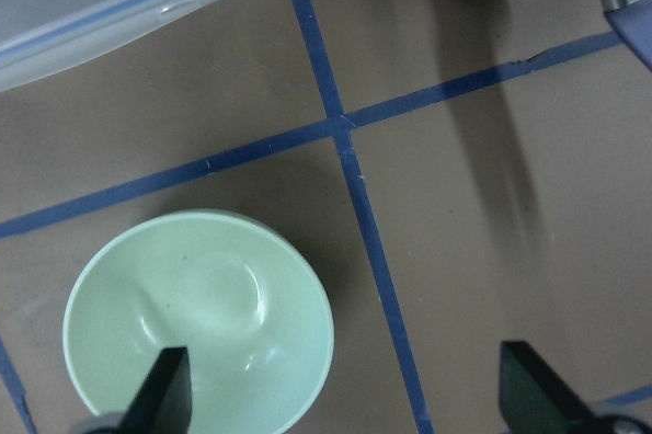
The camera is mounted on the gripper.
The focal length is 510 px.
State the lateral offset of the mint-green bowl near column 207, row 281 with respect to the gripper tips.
Left 0.069 m.

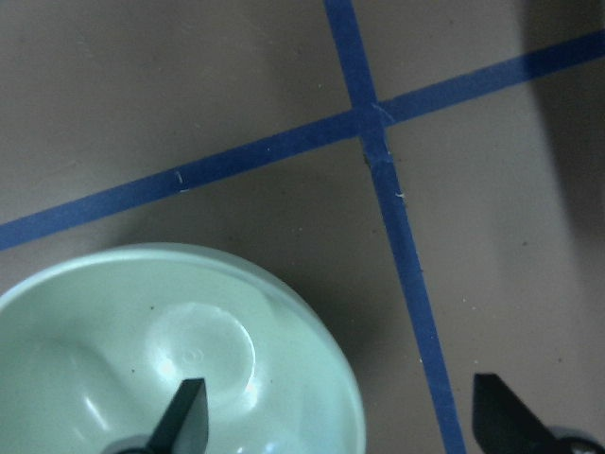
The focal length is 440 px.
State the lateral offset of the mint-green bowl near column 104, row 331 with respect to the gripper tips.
Left 0.096 m.

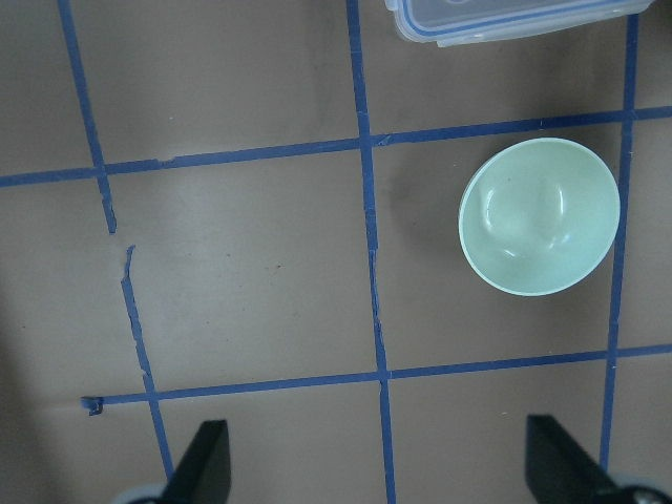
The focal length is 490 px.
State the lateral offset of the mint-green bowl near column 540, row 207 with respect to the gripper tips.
Right 0.175 m.

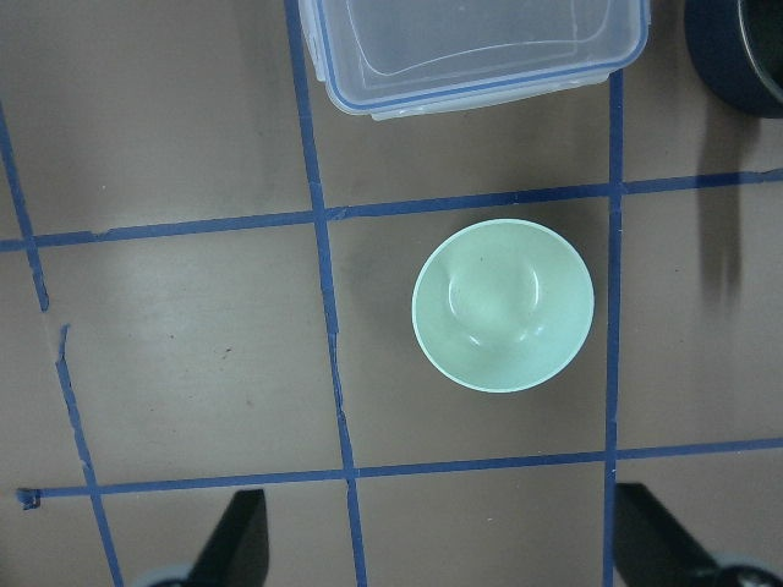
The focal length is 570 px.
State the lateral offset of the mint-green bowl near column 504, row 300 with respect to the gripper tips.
Right 0.079 m.

